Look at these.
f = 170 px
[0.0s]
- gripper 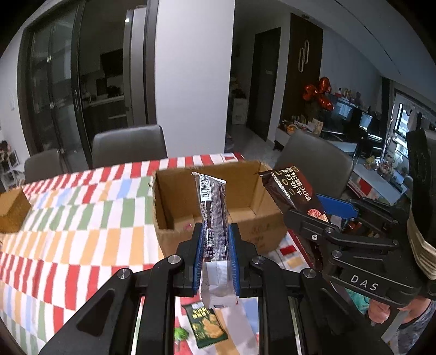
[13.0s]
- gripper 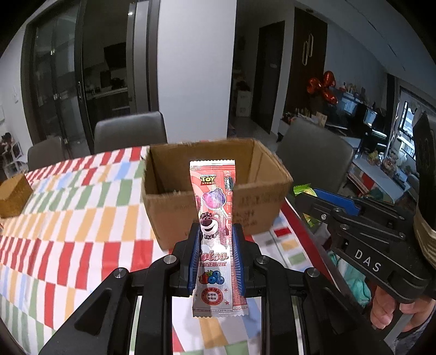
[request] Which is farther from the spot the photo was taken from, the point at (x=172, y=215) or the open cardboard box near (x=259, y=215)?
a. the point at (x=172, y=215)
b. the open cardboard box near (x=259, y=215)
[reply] b.
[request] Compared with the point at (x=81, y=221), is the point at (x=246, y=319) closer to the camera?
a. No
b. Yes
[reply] b.
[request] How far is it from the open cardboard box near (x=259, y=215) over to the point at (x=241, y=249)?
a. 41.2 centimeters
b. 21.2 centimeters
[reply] b.
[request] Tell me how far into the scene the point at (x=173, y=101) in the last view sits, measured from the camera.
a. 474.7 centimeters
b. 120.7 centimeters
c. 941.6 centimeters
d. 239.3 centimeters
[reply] b.
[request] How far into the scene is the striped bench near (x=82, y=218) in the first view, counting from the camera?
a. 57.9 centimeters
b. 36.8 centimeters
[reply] b.
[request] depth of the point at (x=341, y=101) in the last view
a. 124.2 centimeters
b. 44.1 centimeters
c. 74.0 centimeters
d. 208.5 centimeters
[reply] d.
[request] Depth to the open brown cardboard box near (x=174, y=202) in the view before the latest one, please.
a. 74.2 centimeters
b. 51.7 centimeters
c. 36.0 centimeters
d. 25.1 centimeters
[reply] c.
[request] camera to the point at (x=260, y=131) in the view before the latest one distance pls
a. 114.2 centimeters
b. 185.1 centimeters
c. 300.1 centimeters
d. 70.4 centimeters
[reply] c.
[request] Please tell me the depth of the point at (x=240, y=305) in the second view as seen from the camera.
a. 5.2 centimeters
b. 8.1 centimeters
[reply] b.
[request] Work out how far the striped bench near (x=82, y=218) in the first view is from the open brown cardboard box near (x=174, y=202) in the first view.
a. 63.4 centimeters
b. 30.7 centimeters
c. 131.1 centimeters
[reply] b.
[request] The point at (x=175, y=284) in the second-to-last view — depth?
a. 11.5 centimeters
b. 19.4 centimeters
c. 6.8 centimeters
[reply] c.
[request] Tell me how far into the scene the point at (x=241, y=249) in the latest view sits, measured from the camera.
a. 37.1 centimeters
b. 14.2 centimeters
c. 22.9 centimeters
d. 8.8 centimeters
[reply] d.
